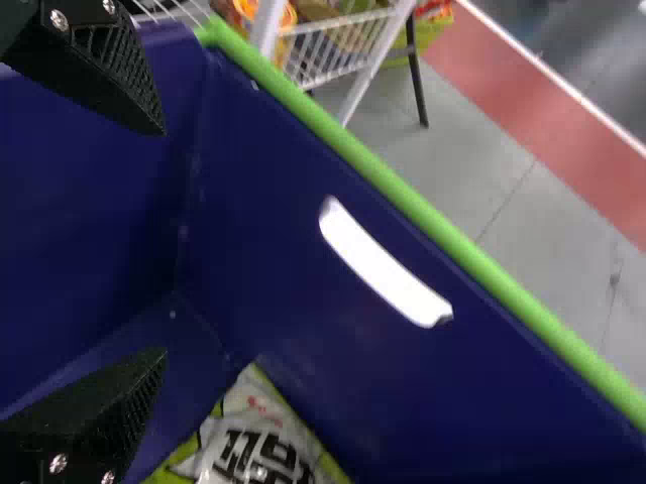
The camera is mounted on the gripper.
distance from camera to the crate wall at (404,394)? (in mm) Roughly is fine. Tell me briefly.
Around 305 millimetres.
What distance separates the snack bag at (265,444) from the camera? (in mm) Roughly is fine. Tell me briefly.
373 millimetres from the camera.
What's the camera's distance to point (379,350)? (in mm) Roughly is fine. Tell me briefly.
About 297 millimetres.
As seen in the photo, which lies farther from the camera: point (271,342) or point (466,338)? Tell me briefly.
Point (271,342), by depth.
